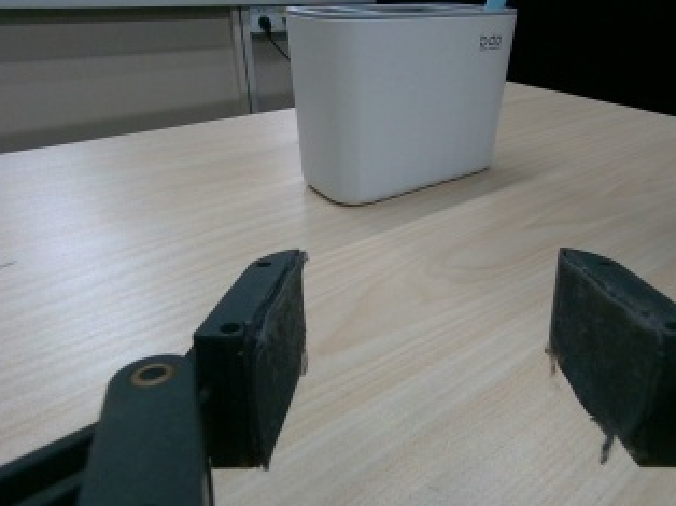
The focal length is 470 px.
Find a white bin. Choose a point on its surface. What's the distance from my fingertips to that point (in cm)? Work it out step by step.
Where the fingertips would meet: at (431, 278), depth ≈ 11.4 cm
White bin: at (399, 67), depth ≈ 26.5 cm
Ahead = object depth − fingertip depth = 26.5 − 11.4 = 15.1 cm
Right of the fingertips ≈ -0.6 cm
Down from the fingertips ≈ -11.0 cm
Distance = √(ahead² + right² + down²) = √(15.1² + (-0.6)² + (-11.0)²) = 18.7 cm
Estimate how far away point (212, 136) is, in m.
0.42
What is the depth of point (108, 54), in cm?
134.6
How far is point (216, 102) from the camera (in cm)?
158.2
